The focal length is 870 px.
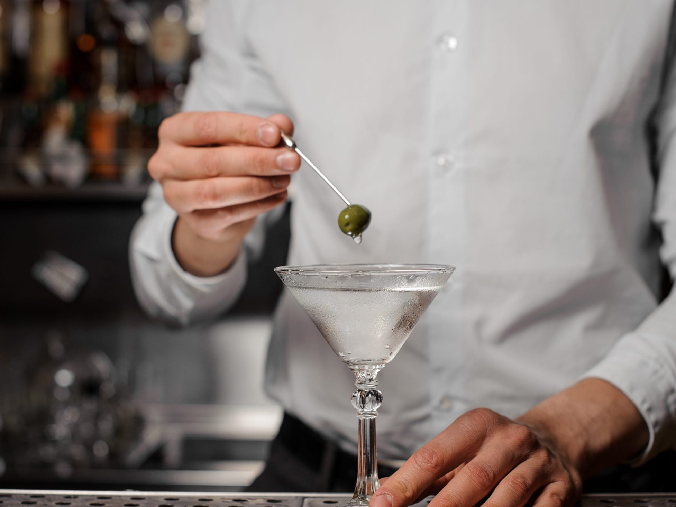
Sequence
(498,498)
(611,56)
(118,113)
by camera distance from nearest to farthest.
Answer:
(498,498), (611,56), (118,113)

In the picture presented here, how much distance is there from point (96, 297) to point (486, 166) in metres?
1.74

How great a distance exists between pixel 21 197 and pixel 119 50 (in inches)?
20.8

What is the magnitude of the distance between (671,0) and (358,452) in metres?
0.84

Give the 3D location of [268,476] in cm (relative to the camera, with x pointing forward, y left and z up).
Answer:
(146, 12, -38)

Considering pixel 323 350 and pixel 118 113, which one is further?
pixel 118 113

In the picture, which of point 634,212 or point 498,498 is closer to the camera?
point 498,498

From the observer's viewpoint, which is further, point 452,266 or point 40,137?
point 40,137

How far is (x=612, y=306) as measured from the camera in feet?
4.38

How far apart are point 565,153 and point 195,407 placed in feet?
5.78

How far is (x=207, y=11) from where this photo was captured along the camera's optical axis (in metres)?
1.63

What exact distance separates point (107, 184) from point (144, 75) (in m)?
0.43

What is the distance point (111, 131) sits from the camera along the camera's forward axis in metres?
2.44

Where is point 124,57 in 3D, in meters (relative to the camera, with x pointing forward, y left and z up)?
(2.59, 0.64, 0.59)

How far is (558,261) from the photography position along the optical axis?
4.31 ft

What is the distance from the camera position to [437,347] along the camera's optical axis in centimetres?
134

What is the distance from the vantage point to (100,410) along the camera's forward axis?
243 cm

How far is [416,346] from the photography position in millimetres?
1355

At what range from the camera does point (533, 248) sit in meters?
1.33

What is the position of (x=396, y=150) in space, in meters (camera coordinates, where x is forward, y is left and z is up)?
(1.36, -0.09, 0.16)

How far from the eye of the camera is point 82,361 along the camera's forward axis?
2.58m

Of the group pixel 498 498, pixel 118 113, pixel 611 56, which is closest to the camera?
pixel 498 498

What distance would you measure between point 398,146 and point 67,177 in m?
1.29
